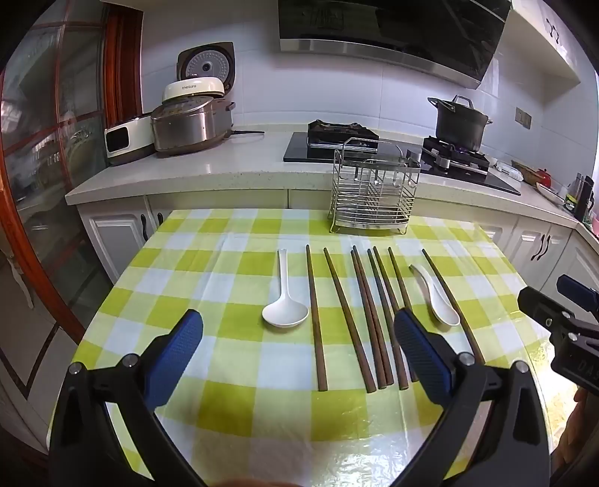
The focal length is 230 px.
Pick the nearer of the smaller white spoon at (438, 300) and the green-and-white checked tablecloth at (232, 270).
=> smaller white spoon
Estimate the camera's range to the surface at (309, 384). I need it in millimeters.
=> 209
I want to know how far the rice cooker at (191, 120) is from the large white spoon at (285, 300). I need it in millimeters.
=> 610
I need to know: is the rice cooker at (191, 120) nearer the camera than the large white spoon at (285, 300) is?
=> No
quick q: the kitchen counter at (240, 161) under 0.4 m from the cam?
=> No
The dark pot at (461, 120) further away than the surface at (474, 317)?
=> Yes
